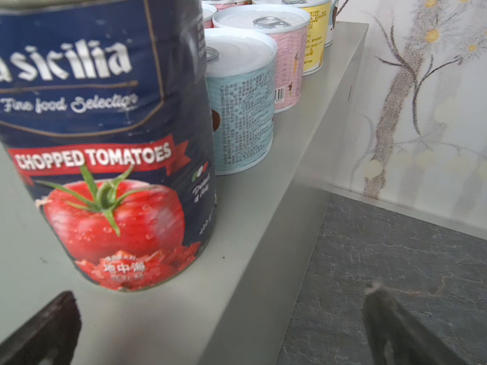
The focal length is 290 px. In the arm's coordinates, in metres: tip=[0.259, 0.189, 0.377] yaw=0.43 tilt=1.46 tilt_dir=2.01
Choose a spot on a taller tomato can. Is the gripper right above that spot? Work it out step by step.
Taller tomato can: at (78, 43)
Spot straight below the gripper: (222, 346)
Offset right in the picture ≈ -0.028 m
Offset up in the picture ≈ 0.016 m
Picture right, in the arm's axes = (cos(yaw), sin(yaw)) = (cos(0.43), sin(0.43)) = (0.909, 0.417)
Picture up, in the arm's axes = (-sin(yaw), cos(yaw)) = (-0.417, 0.909)
Move = offset right × picture right + offset up × picture up = -0.028 × (0.909, 0.417) + 0.016 × (-0.417, 0.909) = (-0.032, 0.003) m
Goal = tip + move = (0.259, 0.189) + (-0.032, 0.003) = (0.227, 0.192) m
Distance to move = √((-0.032)² + 0.003²) = 0.032 m
Lined up (within 0.02 m)? 0.032 ≥ 0.02, so no
